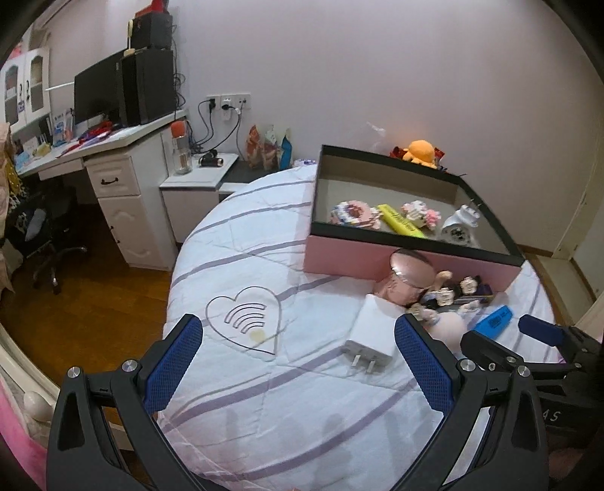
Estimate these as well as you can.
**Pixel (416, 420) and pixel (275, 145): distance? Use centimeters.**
115.6 centimeters

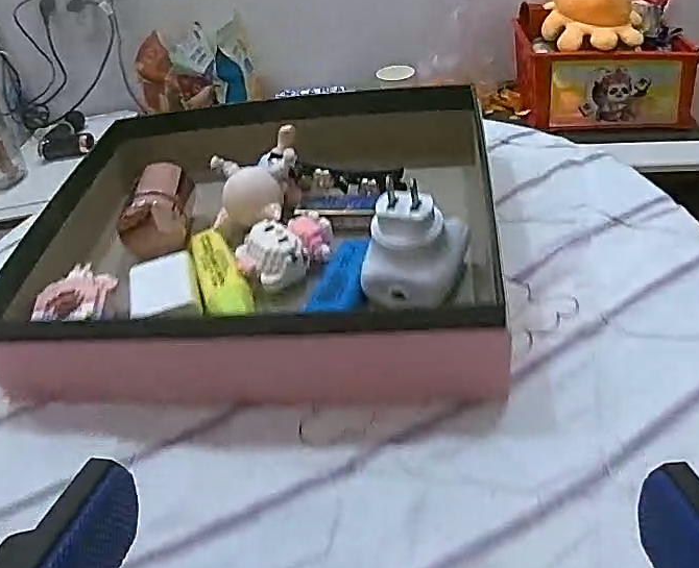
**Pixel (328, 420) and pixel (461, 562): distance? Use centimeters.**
9.7 centimeters

